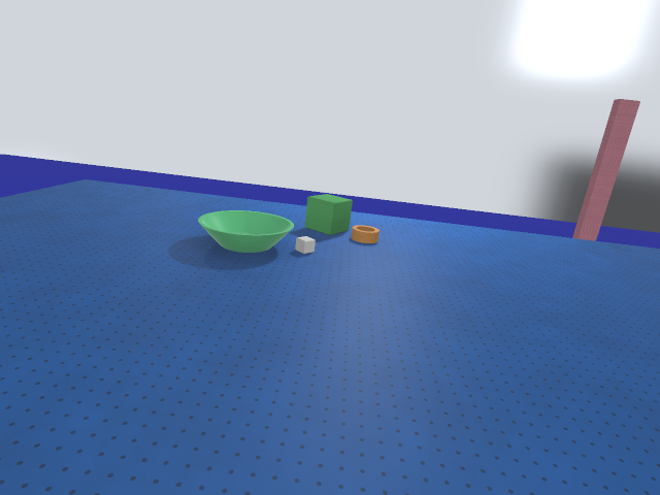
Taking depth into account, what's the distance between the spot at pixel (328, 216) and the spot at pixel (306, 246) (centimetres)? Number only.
12

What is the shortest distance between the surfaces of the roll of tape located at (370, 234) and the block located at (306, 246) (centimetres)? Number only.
11

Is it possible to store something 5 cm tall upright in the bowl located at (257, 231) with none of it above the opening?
No

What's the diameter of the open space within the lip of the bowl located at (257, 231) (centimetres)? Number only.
13

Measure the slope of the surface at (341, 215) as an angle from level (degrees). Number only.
90

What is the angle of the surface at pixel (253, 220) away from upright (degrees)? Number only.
41

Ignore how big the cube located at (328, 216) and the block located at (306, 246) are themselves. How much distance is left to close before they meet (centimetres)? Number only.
10

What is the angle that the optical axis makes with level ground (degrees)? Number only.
17

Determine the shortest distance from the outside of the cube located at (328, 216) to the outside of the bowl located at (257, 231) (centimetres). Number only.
9

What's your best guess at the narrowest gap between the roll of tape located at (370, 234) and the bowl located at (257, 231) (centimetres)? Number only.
12

